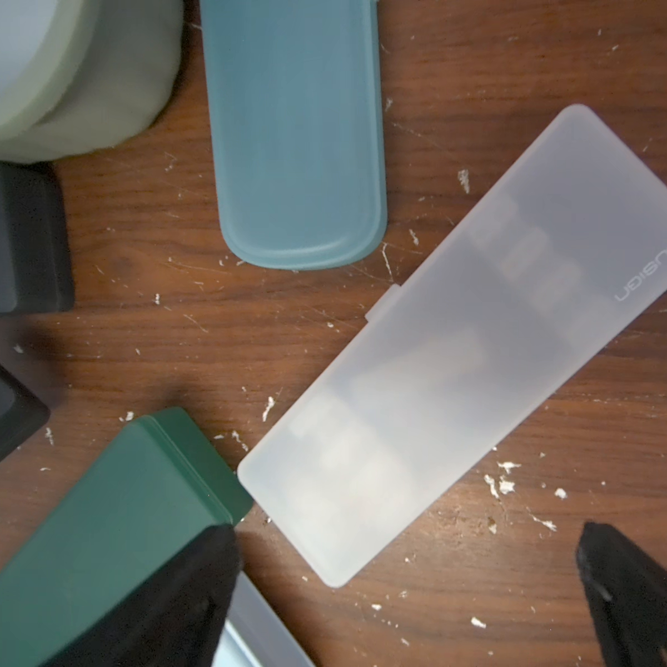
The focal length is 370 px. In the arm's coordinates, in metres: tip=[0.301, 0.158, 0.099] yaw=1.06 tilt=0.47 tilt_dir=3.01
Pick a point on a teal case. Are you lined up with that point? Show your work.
Teal case: pixel (292, 56)
Going straight down, the gripper lands at: (417, 462)
Error right in the picture ≈ -0.054 m
Error up in the picture ≈ 0.158 m
Picture right, in the arm's axes = (cos(yaw), sin(yaw)) = (cos(1.06), sin(1.06)) = (0.489, 0.872)
Picture up, in the arm's axes = (-sin(yaw), cos(yaw)) = (-0.872, 0.489)
Move = error right × picture right + error up × picture up = -0.054 × (0.489, 0.872) + 0.158 × (-0.872, 0.489) = (-0.164, 0.030) m
New position = tip + move = (0.301, 0.158) + (-0.164, 0.030) = (0.137, 0.188) m
Length of the move = √((-0.164)² + 0.030²) = 0.167 m
Lined up (within 0.02 m)? 0.167 ≥ 0.02, so no
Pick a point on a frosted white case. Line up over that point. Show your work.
Frosted white case: pixel (577, 239)
Going straight down, the gripper lands at: (417, 462)
Error right in the picture ≈ 0.058 m
Error up in the picture ≈ 0.082 m
Picture right, in the arm's axes = (cos(yaw), sin(yaw)) = (cos(1.06), sin(1.06)) = (0.489, 0.872)
Picture up, in the arm's axes = (-sin(yaw), cos(yaw)) = (-0.872, 0.489)
Move = error right × picture right + error up × picture up = 0.058 × (0.489, 0.872) + 0.082 × (-0.872, 0.489) = (-0.043, 0.091) m
New position = tip + move = (0.301, 0.158) + (-0.043, 0.091) = (0.258, 0.249) m
Length of the move = √((-0.043)² + 0.091²) = 0.101 m
Lined up before the move (within 0.02 m)? 0.101 ≥ 0.02, so no
